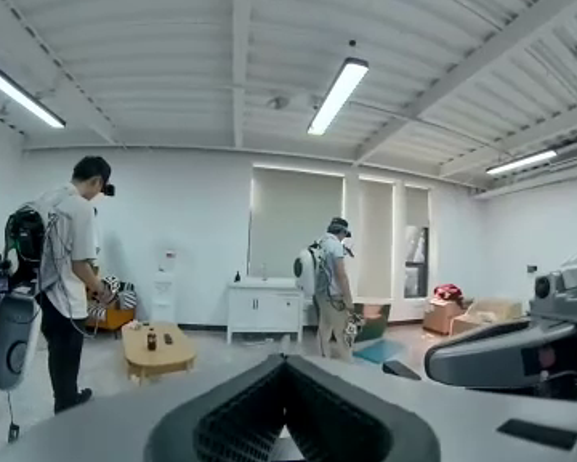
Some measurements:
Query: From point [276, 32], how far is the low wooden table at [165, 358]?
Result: 2.62 m
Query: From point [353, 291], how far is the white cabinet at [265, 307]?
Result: 1.66 m
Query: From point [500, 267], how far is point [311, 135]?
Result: 4.75 m
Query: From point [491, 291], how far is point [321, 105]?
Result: 5.29 m
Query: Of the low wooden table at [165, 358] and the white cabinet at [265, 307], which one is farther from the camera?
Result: the white cabinet
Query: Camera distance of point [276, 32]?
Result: 1.68 m
